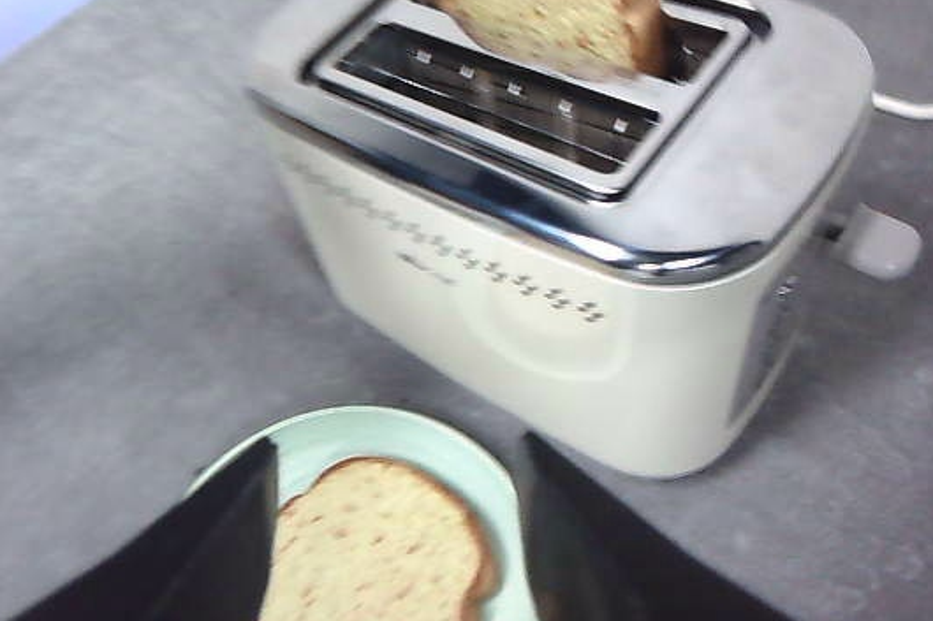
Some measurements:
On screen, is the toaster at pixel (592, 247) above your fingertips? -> Yes.
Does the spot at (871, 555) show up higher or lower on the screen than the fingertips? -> The spot at (871, 555) is lower in the frame.
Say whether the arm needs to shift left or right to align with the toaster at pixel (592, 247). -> Right.
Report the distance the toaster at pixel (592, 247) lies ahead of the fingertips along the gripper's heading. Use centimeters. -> 15 centimeters or so.
